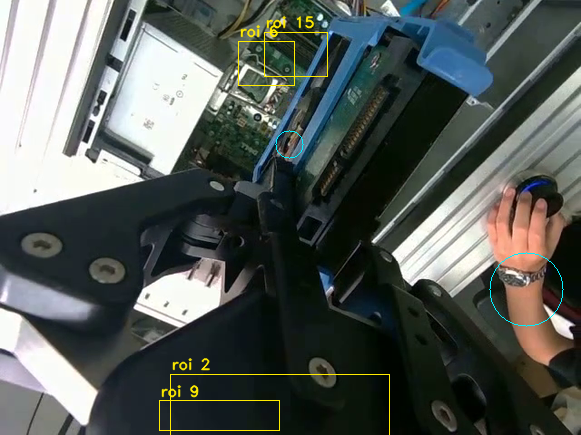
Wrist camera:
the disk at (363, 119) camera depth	11.4 cm
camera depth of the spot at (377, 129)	11.2 cm
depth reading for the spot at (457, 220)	59.8 cm
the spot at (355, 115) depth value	11.8 cm
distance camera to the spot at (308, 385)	6.1 cm
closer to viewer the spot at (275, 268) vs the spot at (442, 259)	The spot at (275, 268)
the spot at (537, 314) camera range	67.3 cm
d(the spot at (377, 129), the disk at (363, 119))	0.6 cm
